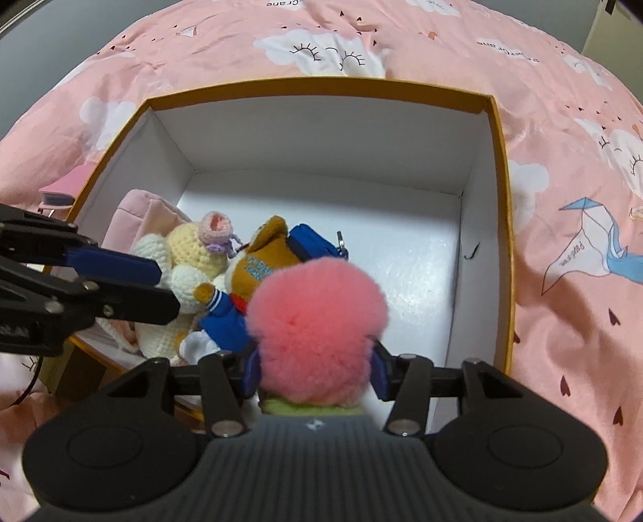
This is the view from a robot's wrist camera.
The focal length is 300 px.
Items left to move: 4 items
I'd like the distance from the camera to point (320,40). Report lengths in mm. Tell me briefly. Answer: 398 millimetres.
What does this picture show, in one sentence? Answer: A black gripper is at a fluffy pink pompom over a white-lined box of small soft toys set on pink patterned fabric.
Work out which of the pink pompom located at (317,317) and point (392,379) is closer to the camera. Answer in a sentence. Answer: That's point (392,379).
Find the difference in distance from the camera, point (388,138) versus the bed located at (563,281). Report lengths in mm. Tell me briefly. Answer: 63 millimetres behind.
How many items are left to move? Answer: 4 items
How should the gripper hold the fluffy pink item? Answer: Gently, without crushing it
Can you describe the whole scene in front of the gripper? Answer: A black gripper is reaching over an open box with a white interior and a golden-brown rim, with a fluffy pink pompom at its fingertips. Small plush and crocheted toys and a pink pouch are gathered on the left side of the box. The box rests on pink fabric printed with clouds and a blue and white bird, and part of another black gripper shows at the left.
